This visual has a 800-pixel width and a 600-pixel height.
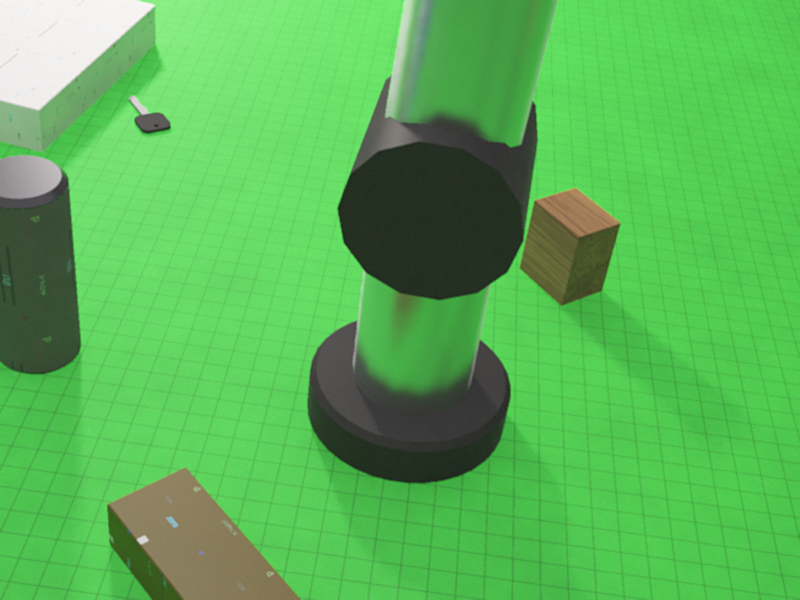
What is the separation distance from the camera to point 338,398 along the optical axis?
2.322 ft

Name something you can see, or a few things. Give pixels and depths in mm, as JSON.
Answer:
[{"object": "block", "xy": [569, 245], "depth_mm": 833}, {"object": "can", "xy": [37, 267], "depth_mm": 690}]

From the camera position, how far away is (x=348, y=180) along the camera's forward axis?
23.29 inches

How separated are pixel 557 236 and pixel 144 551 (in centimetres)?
38.1

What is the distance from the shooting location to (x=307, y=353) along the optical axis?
0.789m

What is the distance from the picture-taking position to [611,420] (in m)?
0.771

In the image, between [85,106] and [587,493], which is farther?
[85,106]

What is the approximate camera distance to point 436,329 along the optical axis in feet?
2.175

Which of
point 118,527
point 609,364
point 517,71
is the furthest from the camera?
point 609,364

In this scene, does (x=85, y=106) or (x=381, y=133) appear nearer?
(x=381, y=133)

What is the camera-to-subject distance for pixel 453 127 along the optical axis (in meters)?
0.581

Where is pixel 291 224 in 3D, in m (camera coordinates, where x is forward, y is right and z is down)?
(0.902, -0.083, -0.058)

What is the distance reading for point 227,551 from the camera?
0.610 metres

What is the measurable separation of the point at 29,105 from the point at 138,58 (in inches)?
6.91

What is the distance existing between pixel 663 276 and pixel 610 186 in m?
0.124

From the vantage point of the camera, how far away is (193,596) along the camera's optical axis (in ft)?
1.924

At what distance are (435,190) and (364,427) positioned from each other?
17.0cm

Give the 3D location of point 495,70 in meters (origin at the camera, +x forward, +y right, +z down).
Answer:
(0.563, 0.046, -0.109)
